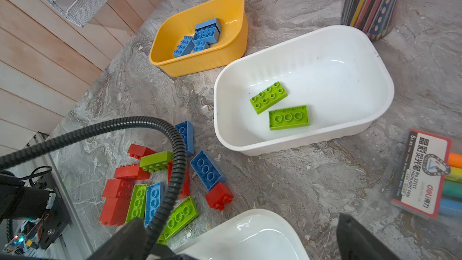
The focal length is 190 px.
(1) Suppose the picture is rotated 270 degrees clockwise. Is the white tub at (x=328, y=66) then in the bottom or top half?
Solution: Top.
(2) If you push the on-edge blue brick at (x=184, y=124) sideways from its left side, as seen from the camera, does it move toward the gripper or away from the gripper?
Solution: Toward the gripper.
